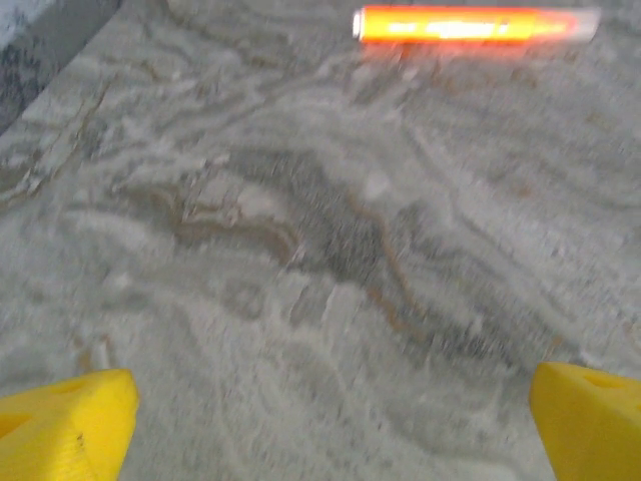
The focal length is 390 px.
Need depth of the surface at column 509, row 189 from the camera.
0.178 meters
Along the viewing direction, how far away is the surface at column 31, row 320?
0.151 meters
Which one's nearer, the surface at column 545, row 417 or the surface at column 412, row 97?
the surface at column 545, row 417
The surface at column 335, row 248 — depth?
0.165 meters
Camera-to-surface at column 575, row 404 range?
0.077 meters
